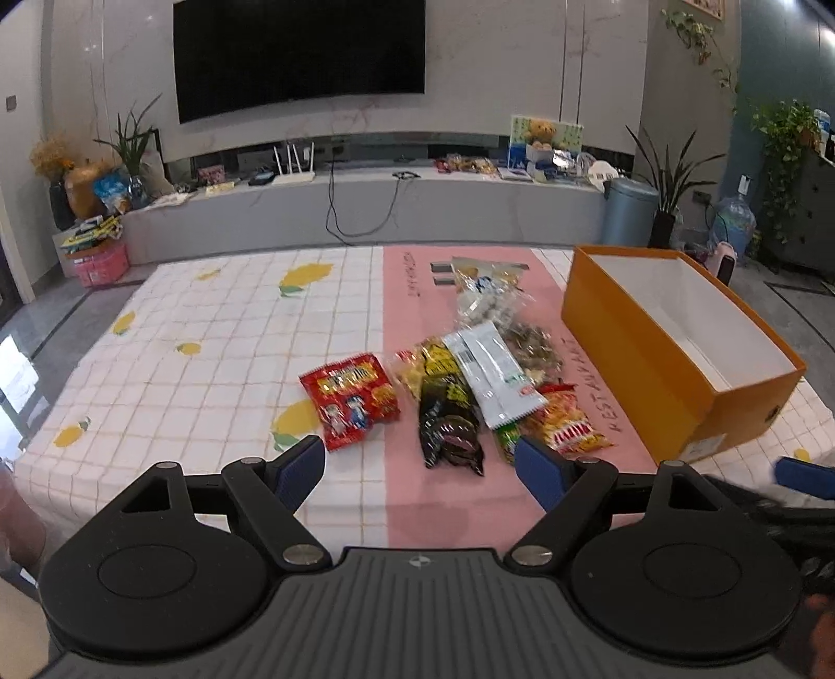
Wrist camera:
- Laying a cloth over one half of the frame, right or left, which half leaves the orange box @ <700, 375> covered?
- Right.
- Pulling the orange box @ <700, 375> to centre it in the picture: is the leading edge its right or left side?
- Left.
